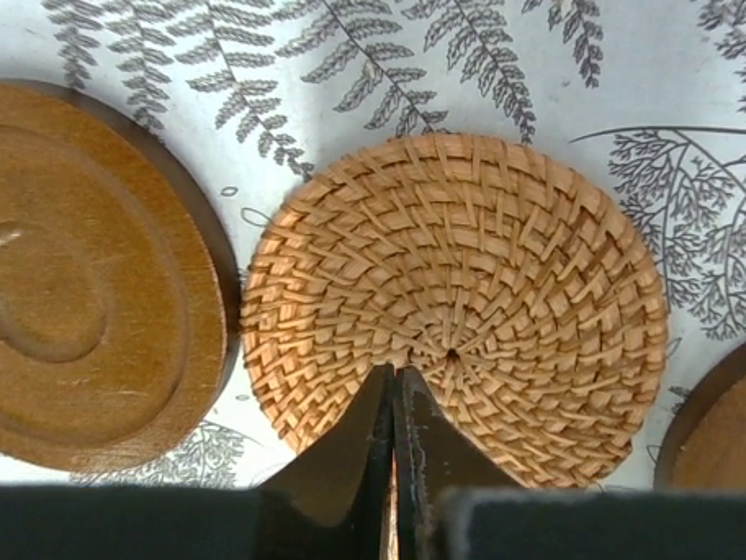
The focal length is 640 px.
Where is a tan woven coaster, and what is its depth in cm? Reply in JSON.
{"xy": [460, 257], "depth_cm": 15.1}
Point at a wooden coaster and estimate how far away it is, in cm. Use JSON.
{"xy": [53, 290], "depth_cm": 17.2}
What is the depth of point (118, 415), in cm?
17.9
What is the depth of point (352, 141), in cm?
14.9
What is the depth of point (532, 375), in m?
0.159
